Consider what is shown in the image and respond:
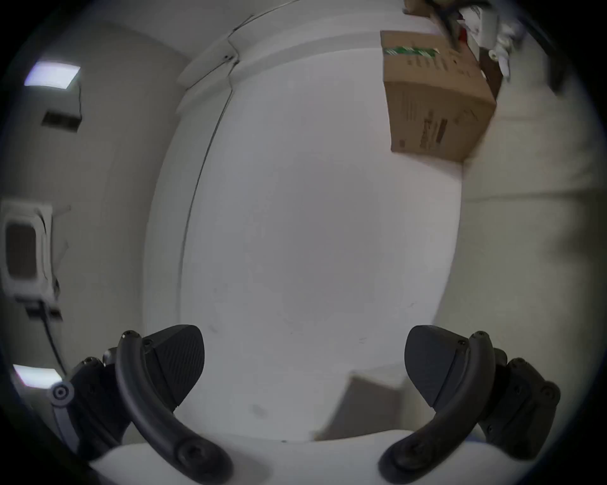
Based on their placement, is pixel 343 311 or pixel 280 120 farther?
pixel 280 120

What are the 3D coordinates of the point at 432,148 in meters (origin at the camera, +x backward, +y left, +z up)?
(-0.787, -0.757, 0.558)

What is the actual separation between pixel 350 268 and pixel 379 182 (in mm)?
590

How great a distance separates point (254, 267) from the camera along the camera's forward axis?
1434mm

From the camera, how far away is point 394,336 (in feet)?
3.084

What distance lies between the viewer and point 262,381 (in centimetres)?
133.1

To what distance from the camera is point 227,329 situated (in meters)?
1.554

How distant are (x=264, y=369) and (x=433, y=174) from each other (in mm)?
2011

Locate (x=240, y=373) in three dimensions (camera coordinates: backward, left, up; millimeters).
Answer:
(-1456, 646, -1335)

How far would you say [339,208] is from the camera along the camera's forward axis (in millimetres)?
1163

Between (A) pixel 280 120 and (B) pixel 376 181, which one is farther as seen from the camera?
(A) pixel 280 120

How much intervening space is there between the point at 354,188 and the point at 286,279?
2.625 feet

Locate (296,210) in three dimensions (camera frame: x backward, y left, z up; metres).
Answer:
(-1.298, 0.052, 0.238)

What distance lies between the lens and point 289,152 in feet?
4.444

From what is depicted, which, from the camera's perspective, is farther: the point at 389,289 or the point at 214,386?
the point at 214,386

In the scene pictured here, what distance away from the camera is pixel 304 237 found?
1259 mm

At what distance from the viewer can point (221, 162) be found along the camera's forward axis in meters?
1.734

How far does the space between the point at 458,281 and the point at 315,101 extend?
66.45 inches

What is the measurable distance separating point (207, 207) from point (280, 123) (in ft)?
3.820

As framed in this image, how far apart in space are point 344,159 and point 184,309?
252.8 cm

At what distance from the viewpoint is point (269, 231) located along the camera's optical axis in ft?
4.559

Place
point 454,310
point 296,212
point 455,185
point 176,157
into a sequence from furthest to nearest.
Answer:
point 176,157 > point 296,212 > point 455,185 > point 454,310

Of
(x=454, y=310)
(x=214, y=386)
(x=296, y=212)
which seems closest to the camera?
(x=454, y=310)
